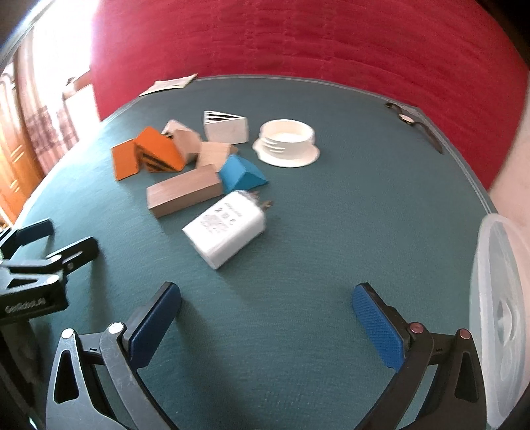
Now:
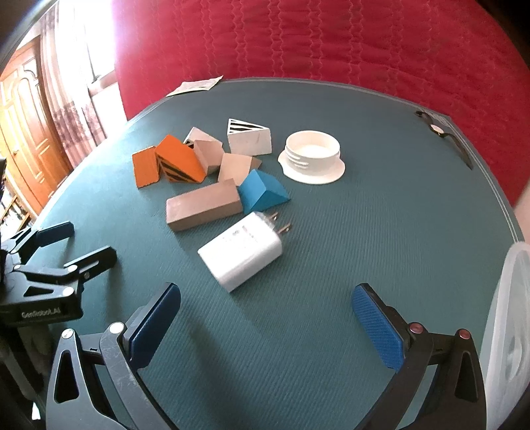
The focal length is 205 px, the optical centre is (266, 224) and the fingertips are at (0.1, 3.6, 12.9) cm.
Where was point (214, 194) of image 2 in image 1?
[195, 178]
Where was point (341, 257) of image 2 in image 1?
[321, 235]
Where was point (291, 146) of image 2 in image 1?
[267, 133]
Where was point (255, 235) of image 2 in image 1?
[238, 210]
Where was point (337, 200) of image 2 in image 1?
[313, 181]
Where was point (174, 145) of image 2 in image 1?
[153, 135]
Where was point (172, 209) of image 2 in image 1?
[153, 195]
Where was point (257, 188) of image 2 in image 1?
[236, 171]
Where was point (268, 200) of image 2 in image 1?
[248, 181]
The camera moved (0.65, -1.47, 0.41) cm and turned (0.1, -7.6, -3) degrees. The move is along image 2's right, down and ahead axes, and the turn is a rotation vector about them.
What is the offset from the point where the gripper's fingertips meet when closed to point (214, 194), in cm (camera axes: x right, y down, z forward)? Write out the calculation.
In image 1: (195, 178)
Lens distortion: too large to triangulate
Depth ≈ 15.3 cm
Right of the camera ≈ -4.0 cm
Down from the camera ≈ -2.4 cm
From the fingertips = (right, down, depth) - fingertips = (-4.0, -2.4, 15.3) - (0.1, 3.6, 12.9) = (-4.1, -6.0, 2.4) cm
Would closing now pinch that exact spot? no
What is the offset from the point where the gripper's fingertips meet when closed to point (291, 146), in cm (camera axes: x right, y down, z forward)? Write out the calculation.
In image 1: (267, 133)
Lens distortion: too large to triangulate
Depth ≈ 17.7 cm
Right of the camera ≈ 2.4 cm
Down from the camera ≈ -7.2 cm
From the fingertips = (right, down, depth) - fingertips = (2.4, -7.2, 17.7) - (0.1, 3.6, 12.9) = (2.3, -10.8, 4.8) cm
Would closing now pinch that exact spot? no
